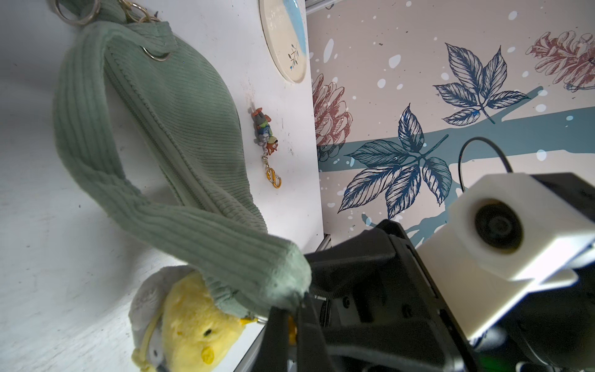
Operator: Sweeping upward from the bottom border of the picture, would the yellow plush chick located at 201,332 be reached after the small figure keychain located at 267,140?
Robot: No.
Operator: Suppose the lens is sharp at the distance of the yellow plush chick located at 201,332. Is the small figure keychain located at 267,140 blurry from being in front of the focus or behind the focus?
Robot: Behind the focus.
Operator: Is `depth(the yellow plush chick located at 201,332) - depth(the small figure keychain located at 267,140)` negative or positive?
Robot: Negative.
Operator: I want a half-size crop that includes the part of the sage-green ribbed bag located at 174,93. Which half do I discard, left or right?
Robot: Right.
Operator: With y measured downward from the top of the image, whose center has the lower y number, the yellow plush chick located at 201,332 or the small figure keychain located at 267,140?
Robot: The small figure keychain.
